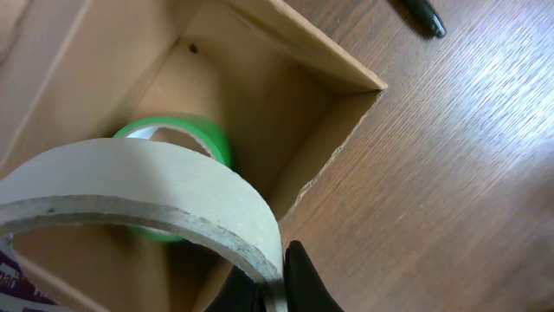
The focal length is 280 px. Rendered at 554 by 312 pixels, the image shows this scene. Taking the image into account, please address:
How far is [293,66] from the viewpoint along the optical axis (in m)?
0.227

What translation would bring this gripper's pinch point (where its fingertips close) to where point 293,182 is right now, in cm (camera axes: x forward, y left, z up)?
(7.8, -1.1, 1.8)

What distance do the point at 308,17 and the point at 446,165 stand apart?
0.558 feet

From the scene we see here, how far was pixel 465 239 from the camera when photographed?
255 millimetres

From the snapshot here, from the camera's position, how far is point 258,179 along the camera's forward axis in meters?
0.248

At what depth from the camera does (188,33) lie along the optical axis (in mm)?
224

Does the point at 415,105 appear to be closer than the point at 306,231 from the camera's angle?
Yes

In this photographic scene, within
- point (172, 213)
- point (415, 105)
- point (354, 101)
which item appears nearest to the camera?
point (172, 213)

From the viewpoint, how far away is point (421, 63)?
0.741ft

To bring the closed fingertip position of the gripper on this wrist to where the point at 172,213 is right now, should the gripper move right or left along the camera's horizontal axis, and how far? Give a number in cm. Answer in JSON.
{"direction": "left", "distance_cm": 2.2}

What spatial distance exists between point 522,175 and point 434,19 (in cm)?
15.5

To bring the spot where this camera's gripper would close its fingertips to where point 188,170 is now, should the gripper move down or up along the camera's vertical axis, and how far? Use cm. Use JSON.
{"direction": "up", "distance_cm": 3.0}

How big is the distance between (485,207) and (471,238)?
0.031 meters

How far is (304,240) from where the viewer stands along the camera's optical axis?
260 mm

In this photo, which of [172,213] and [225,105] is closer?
[172,213]

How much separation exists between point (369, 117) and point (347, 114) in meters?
0.080

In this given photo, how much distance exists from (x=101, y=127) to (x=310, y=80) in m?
0.165

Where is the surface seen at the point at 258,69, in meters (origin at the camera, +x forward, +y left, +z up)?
(0.229, 0.016, 0.071)

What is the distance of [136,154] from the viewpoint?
7.1 cm

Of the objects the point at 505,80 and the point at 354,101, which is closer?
the point at 354,101

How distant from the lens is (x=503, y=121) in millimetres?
233

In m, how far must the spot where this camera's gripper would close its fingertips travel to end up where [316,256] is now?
0.182

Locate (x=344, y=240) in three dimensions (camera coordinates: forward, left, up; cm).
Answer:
(25.9, -6.1, -7.7)

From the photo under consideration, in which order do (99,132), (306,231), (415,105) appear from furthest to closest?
(306,231)
(415,105)
(99,132)

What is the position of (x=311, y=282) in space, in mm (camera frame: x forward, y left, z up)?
(65, -8, -29)

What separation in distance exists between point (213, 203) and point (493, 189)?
273mm

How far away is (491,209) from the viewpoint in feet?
0.817
